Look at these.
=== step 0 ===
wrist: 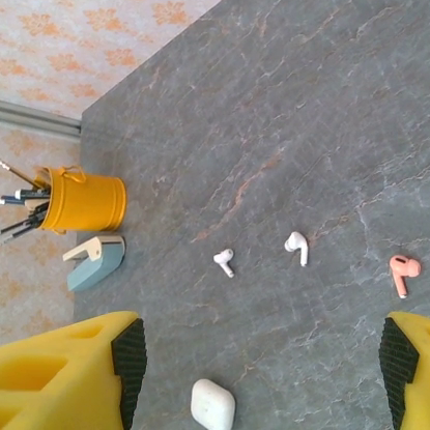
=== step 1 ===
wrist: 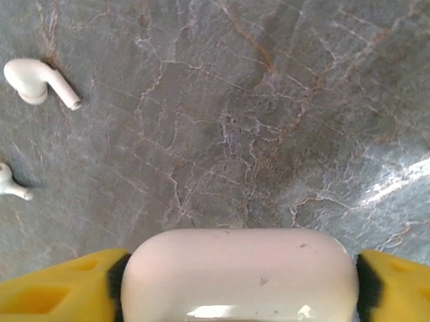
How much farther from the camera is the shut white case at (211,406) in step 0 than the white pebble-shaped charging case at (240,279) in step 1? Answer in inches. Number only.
13.7
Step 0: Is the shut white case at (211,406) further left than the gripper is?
Yes
